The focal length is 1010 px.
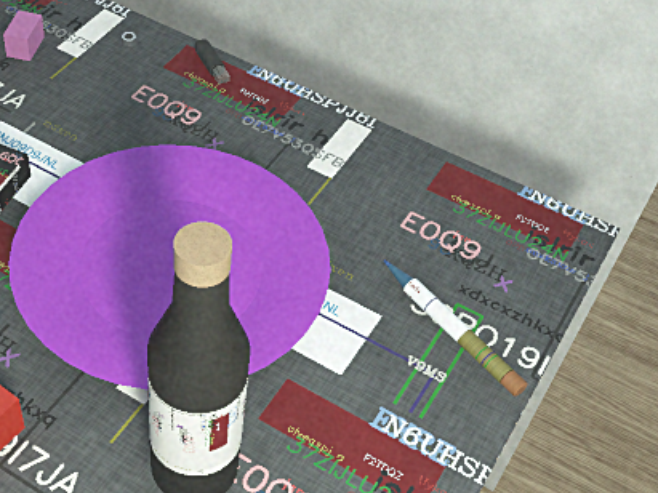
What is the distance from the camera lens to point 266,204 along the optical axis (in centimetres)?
83.7

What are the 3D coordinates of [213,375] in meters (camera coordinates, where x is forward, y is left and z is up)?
(0.560, 0.064, -0.072)

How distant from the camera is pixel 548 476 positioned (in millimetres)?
1766

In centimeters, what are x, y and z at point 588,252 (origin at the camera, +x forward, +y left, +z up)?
(86.1, -21.3, -0.5)

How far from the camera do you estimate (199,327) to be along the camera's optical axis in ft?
1.774

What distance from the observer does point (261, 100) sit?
93.9cm

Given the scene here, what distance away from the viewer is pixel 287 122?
3.028 feet

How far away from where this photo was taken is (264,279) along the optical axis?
0.794m

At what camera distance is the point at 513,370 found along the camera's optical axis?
2.479ft

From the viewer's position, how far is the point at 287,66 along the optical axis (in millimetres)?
1339

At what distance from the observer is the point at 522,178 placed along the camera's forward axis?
126.7 centimetres

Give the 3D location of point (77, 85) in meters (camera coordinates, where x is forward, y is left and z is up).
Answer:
(0.924, 0.232, 0.149)
